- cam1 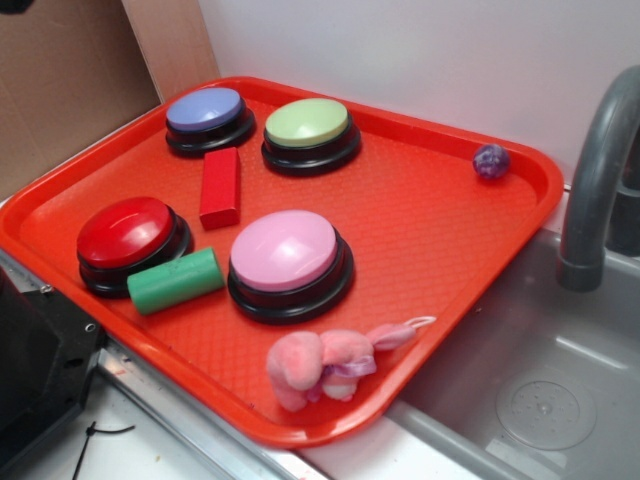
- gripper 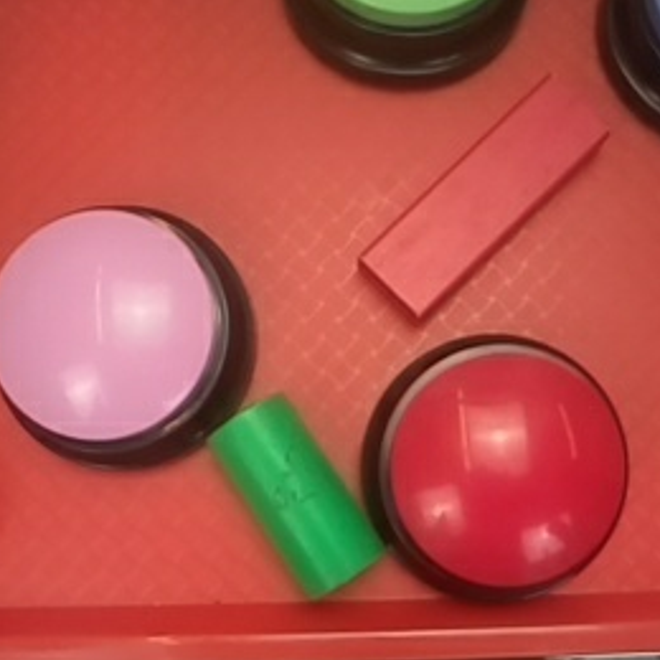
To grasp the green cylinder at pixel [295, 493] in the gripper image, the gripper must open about 29 mm.
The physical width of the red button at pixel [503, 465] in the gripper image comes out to 83 mm.
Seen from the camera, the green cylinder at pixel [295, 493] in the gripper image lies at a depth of 260 mm.
